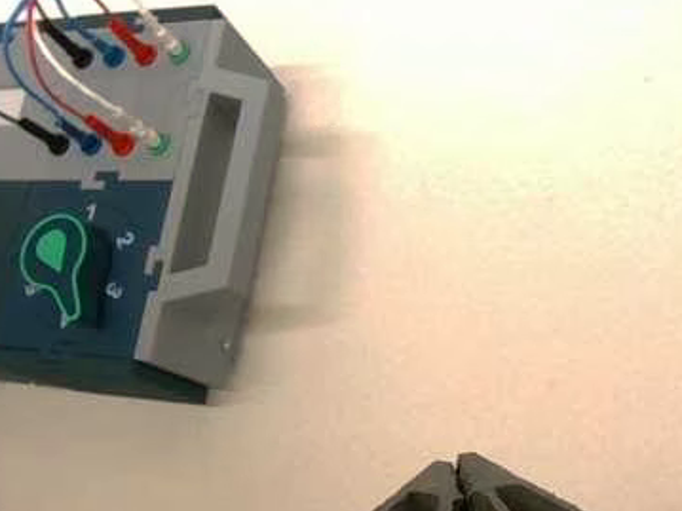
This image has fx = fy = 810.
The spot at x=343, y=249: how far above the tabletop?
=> 0.0 in.
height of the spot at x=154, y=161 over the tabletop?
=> 3.4 in.
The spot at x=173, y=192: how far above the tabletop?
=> 3.4 in.
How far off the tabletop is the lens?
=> 16.6 in.
